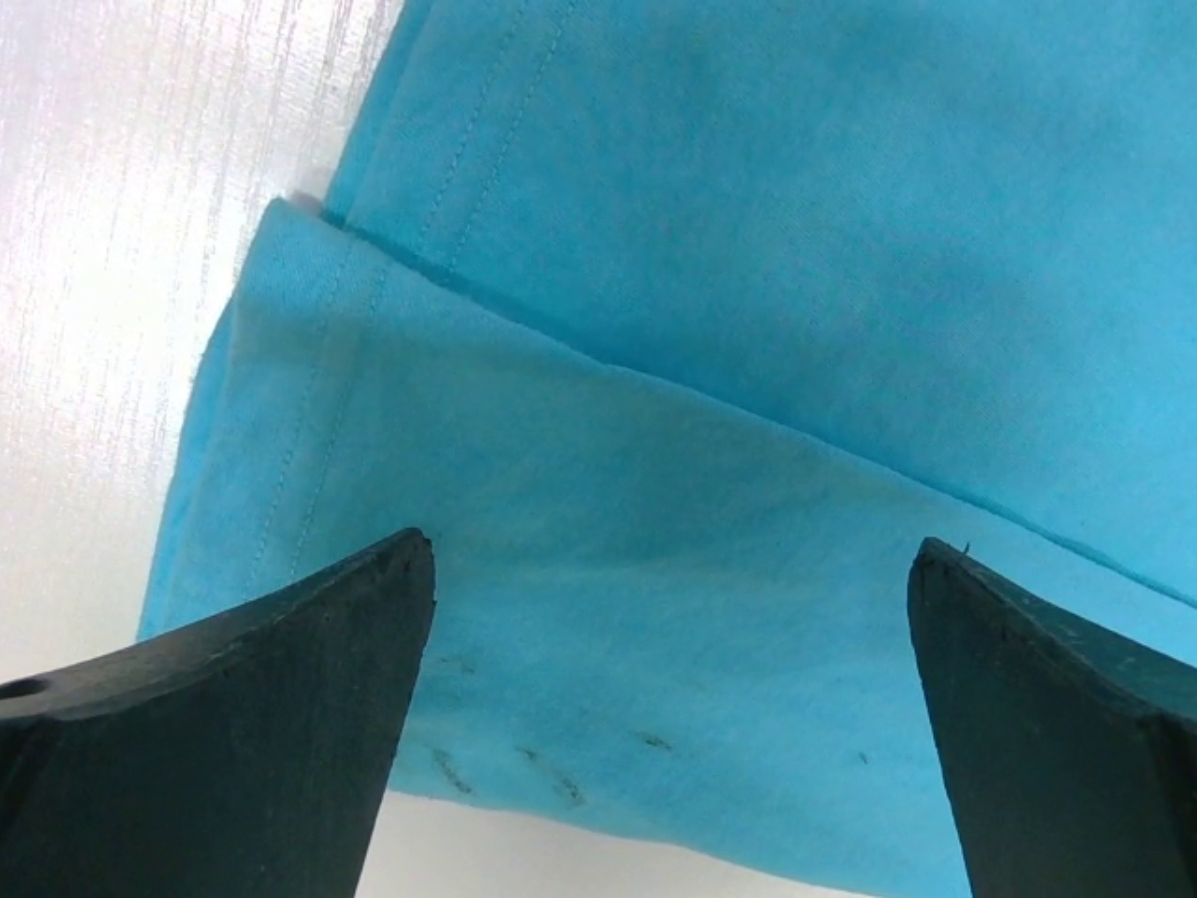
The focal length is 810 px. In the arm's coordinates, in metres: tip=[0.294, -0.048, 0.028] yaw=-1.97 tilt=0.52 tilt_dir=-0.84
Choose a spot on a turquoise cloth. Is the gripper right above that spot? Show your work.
Turquoise cloth: at (773, 289)
Going straight down, the gripper lands at: (653, 505)
Error right in the image ≈ 0.024 m
Error up in the image ≈ 0.044 m
Image right, in the arm's axes = (cos(yaw), sin(yaw)) = (cos(-1.97), sin(-1.97)) = (-0.389, -0.921)
Image up, in the arm's axes = (-sin(yaw), cos(yaw)) = (0.921, -0.389)
Move = error right * image right + error up * image up = 0.024 * (-0.389, -0.921) + 0.044 * (0.921, -0.389) = (0.031, -0.039) m
Target = tip + move = (0.294, -0.048) + (0.031, -0.039) = (0.325, -0.087) m
Distance to move = sqrt(0.031^2 + (-0.039)^2) = 0.050 m
Lined up (within 0.02 m)? 0.050 >= 0.02, so no
